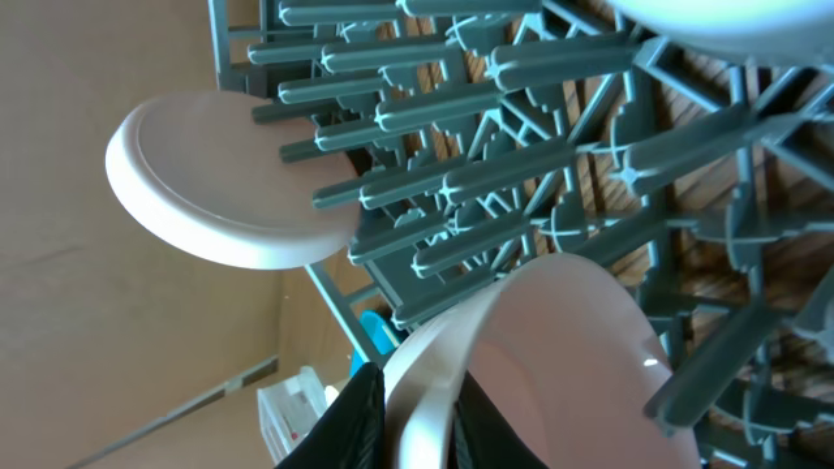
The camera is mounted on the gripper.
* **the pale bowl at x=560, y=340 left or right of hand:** Right
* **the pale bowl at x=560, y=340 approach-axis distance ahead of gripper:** 0.04 meters
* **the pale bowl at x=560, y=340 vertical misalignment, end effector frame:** Down by 0.02 meters
